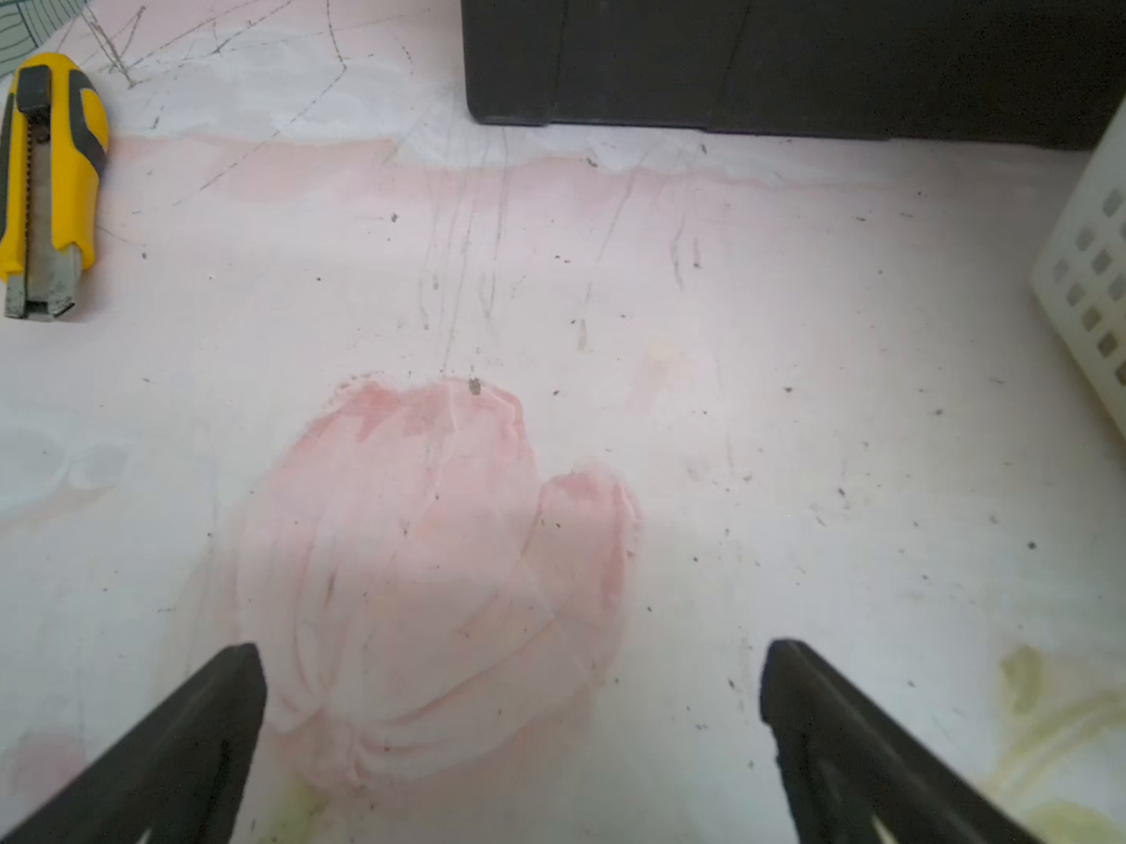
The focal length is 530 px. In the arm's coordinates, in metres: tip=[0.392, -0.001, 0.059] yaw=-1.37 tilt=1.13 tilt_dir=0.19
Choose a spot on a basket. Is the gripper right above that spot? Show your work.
Basket: pixel (1118, 250)
Going straight down, the gripper lands at: (513, 713)
Offset right in the image ≈ 0.189 m
Offset up in the image ≈ 0.111 m
Image right, in the arm's axes = (cos(yaw), sin(yaw)) = (cos(-1.37), sin(-1.37)) = (0.199, -0.980)
Image up, in the arm's axes = (-sin(yaw), cos(yaw)) = (0.980, 0.199)
Move = offset right × image right + offset up × image up = 0.189 × (0.199, -0.980) + 0.111 × (0.980, 0.199) = (0.146, -0.163) m
Goal = tip + move = (0.392, -0.001) + (0.146, -0.163) = (0.538, -0.164) m
Distance to move = √(0.146² + (-0.163)²) = 0.219 m
Lined up (within 0.02 m)? 0.219 ≥ 0.02, so no
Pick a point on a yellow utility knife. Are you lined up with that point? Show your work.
Yellow utility knife: pixel (52, 154)
Going straight down, the gripper lands at: (513, 713)
Offset right in the image ≈ -0.184 m
Offset up in the image ≈ 0.177 m
Image right, in the arm's axes = (cos(yaw), sin(yaw)) = (cos(-1.37), sin(-1.37)) = (0.199, -0.980)
Image up, in the arm's axes = (-sin(yaw), cos(yaw)) = (0.980, 0.199)
Move = offset right × image right + offset up × image up = -0.184 × (0.199, -0.980) + 0.177 × (0.980, 0.199) = (0.137, 0.216) m
Goal = tip + move = (0.392, -0.001) + (0.137, 0.216) = (0.529, 0.215) m
Distance to move = √(0.137² + 0.216²) = 0.256 m
Lined up (within 0.02 m)? 0.256 ≥ 0.02, so no
